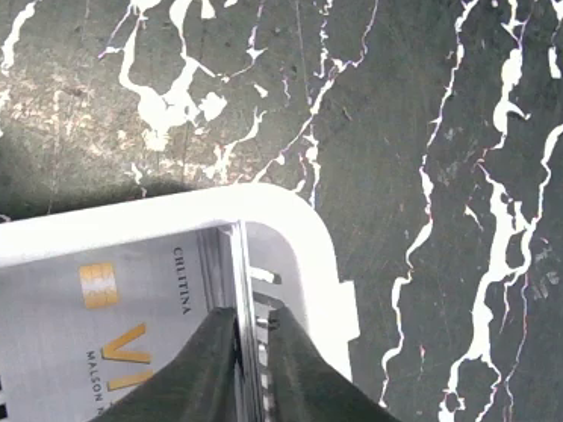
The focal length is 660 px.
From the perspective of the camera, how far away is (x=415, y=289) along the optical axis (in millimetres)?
221

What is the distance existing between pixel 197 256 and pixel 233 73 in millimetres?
54

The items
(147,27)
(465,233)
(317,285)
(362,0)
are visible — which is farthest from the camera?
(465,233)

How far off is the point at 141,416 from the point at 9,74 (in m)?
0.11

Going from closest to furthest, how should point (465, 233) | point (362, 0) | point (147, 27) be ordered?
point (147, 27), point (362, 0), point (465, 233)

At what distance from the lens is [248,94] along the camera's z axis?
0.19 m

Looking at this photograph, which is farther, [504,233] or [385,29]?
[504,233]

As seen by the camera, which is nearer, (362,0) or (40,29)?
(40,29)

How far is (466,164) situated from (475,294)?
4.6 cm

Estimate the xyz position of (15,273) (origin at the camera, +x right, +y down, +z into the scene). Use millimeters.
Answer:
(-64, 15, 155)

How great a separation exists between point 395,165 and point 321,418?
0.14 meters

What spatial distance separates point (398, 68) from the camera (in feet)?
0.69

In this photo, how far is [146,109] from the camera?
17.8 cm

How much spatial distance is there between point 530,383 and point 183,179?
15.5 cm

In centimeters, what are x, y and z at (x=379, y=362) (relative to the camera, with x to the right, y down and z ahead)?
(3.2, 5.0, 21.7)

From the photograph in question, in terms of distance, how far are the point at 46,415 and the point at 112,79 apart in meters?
0.09

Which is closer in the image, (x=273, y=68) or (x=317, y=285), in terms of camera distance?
(x=317, y=285)

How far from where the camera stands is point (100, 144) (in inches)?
6.83

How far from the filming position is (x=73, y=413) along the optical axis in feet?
0.54

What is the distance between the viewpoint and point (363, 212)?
210mm

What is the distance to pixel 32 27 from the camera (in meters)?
0.16

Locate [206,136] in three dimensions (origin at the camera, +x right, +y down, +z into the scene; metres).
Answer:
(-0.021, -0.021, 0.186)

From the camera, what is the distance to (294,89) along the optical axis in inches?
7.73
